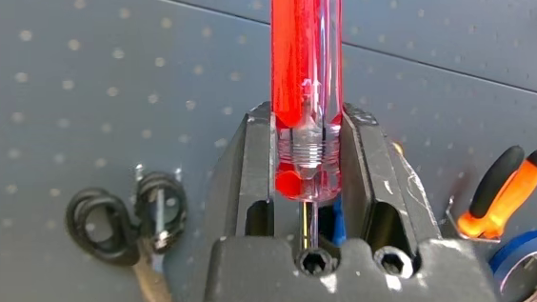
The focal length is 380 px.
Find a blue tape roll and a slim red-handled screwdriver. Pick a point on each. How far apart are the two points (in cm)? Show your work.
Blue tape roll: pixel (528, 277), depth ≈ 39.8 cm
Slim red-handled screwdriver: pixel (307, 48), depth ≈ 11.1 cm
Gap in the image plane ≈ 33.5 cm
Depth gap = 39.8 - 11.1 = 28.7 cm
Distance = √(gap in the image plane² + depth gap²) = √(33.5² + 28.7²) = 44.1 cm
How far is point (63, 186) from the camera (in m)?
0.24
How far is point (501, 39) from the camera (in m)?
0.30
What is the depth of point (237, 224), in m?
0.07
